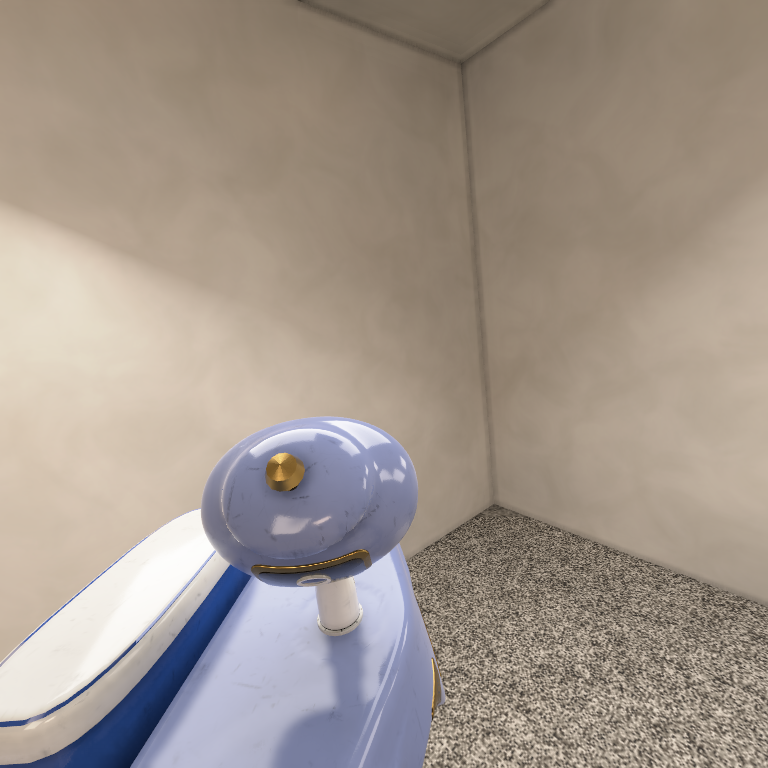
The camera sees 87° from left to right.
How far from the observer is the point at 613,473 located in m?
2.445

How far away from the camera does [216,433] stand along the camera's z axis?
6.101ft

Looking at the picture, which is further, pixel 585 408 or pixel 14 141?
pixel 585 408

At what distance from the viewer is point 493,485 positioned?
3.227 meters

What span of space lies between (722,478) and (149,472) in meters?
2.729

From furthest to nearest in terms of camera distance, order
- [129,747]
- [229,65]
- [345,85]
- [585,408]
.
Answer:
[585,408] > [345,85] > [229,65] > [129,747]

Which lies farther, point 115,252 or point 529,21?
point 529,21

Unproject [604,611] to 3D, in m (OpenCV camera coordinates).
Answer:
(1.148, 1.185, 2.081)

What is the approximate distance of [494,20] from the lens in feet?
7.405

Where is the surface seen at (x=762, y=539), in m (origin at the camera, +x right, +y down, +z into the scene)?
(1.844, 0.758, 1.947)

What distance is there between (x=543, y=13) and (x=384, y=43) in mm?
881

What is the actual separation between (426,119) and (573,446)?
2.282 m

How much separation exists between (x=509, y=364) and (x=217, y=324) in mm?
1957

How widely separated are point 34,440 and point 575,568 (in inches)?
109.08

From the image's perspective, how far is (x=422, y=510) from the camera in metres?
2.751

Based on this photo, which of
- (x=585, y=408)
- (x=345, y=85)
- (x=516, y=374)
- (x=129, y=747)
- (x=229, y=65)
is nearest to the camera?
(x=129, y=747)

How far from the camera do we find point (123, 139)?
1.555m

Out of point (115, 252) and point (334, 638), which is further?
point (115, 252)

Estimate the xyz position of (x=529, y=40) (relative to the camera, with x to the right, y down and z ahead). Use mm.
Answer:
(829, -1958, 2278)

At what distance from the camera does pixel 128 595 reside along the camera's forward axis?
1.221ft

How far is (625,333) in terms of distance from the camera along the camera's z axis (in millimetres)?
2222

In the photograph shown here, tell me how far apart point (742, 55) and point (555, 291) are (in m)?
1.213

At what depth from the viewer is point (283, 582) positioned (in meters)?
0.280
